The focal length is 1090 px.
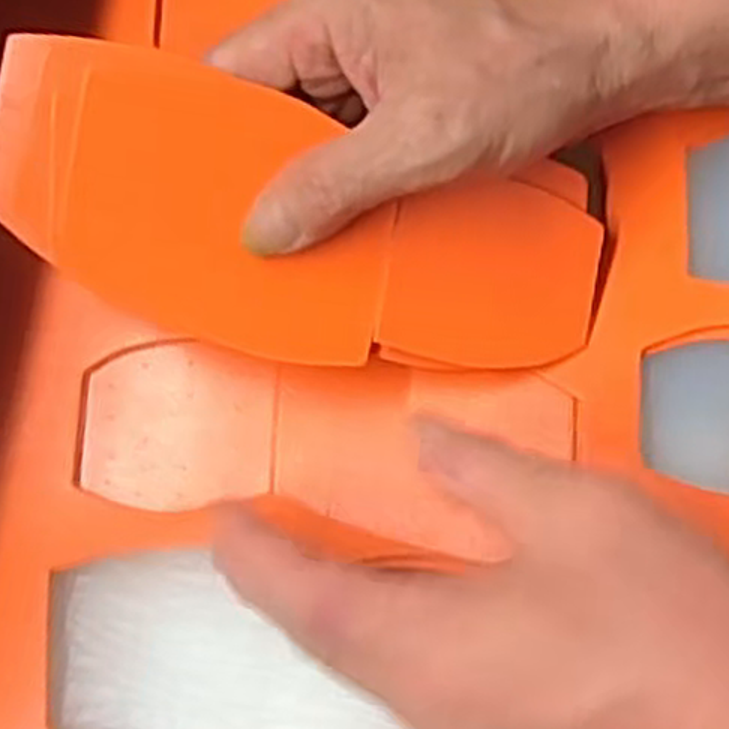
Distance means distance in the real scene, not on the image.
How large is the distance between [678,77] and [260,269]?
0.136 m

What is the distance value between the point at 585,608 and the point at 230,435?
0.516 feet

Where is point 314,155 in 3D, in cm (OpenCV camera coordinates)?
(-1.4, -5.9, 30.6)

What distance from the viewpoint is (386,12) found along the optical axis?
306 millimetres

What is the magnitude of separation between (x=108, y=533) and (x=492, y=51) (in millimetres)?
191

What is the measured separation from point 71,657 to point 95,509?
1.90 inches

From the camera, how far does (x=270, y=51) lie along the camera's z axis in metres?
0.314

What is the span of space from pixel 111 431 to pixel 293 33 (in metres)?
0.145

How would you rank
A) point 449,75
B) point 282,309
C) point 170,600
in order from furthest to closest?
1. point 170,600
2. point 282,309
3. point 449,75

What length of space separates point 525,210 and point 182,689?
18.6 centimetres

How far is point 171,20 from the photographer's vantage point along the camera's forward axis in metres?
0.411

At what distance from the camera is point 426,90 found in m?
0.296

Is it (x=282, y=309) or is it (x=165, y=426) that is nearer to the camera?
(x=282, y=309)

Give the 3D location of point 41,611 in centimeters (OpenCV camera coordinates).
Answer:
(-10.4, 7.9, 35.5)

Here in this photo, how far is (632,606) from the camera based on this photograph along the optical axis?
0.242 meters

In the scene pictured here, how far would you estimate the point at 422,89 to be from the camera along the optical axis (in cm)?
29.6

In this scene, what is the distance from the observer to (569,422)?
34.7 centimetres

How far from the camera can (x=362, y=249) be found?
0.326 metres

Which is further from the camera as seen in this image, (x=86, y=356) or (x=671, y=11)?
(x=86, y=356)

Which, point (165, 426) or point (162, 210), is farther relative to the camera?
point (165, 426)

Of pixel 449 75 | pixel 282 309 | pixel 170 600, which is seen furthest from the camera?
pixel 170 600

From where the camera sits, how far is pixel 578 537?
0.829 ft

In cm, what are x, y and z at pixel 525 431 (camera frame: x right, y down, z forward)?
(5.1, 2.1, 34.9)
